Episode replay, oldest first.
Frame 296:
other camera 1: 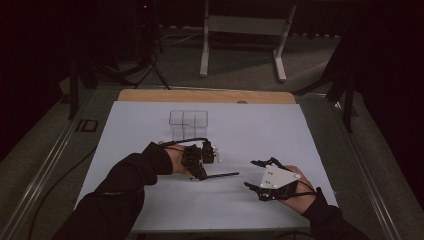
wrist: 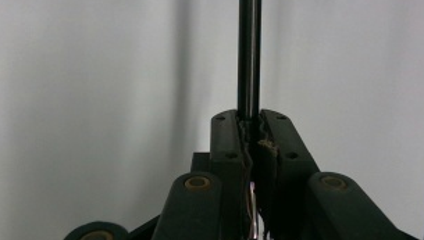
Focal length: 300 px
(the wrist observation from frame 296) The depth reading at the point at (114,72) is 6.2in.
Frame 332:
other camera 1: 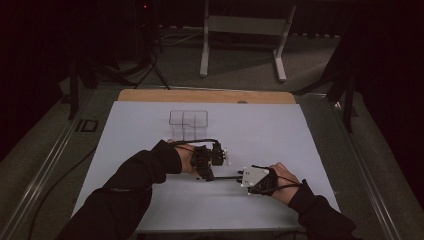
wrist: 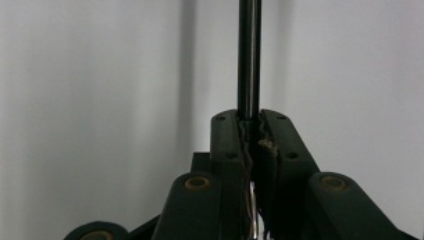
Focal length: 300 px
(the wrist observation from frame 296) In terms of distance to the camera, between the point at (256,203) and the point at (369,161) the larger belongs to the point at (369,161).
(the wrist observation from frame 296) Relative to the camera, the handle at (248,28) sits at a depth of 3.6in.
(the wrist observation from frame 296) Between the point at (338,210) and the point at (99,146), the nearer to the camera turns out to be the point at (338,210).
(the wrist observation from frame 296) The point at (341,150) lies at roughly 6.6in from the camera.
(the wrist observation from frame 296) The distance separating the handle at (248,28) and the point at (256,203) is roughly 2.0in.
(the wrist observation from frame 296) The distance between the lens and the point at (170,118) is 6.3in.
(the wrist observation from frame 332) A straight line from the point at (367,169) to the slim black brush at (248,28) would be 5.0in long.
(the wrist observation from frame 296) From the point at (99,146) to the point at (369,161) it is 5.9in.
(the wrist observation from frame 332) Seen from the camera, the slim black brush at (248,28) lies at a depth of 3.6in.
